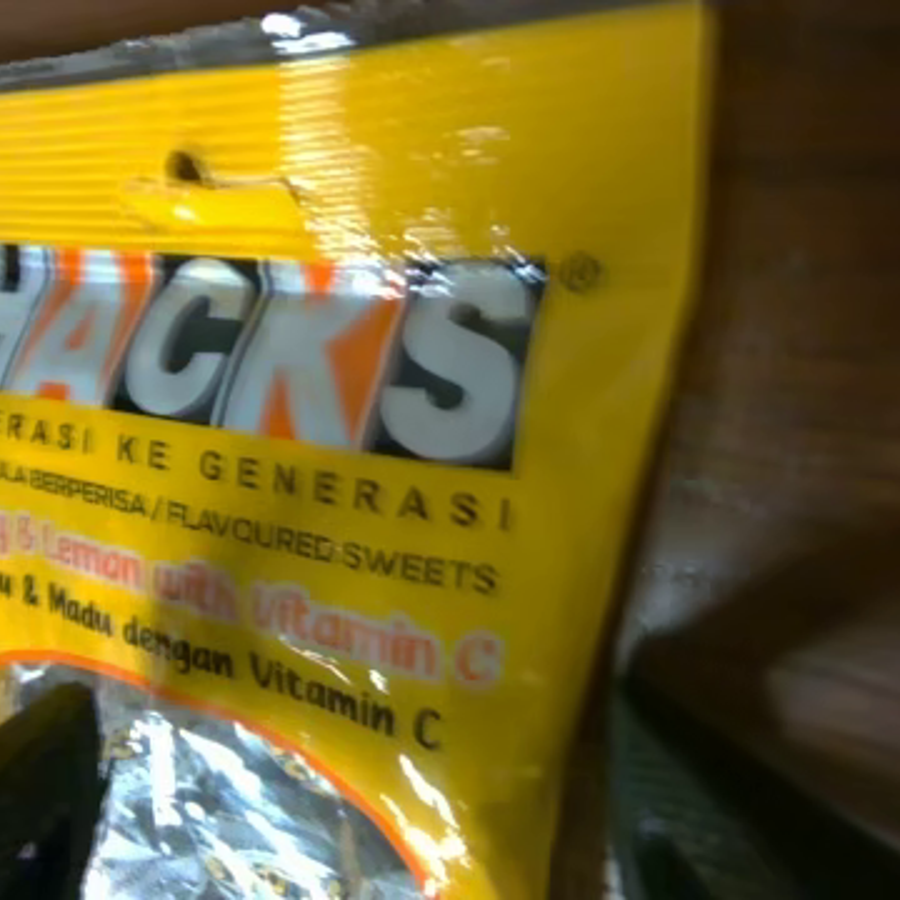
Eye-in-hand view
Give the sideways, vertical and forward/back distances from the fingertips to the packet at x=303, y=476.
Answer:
Left by 0.4 centimeters, up by 3.1 centimeters, forward by 0.9 centimeters
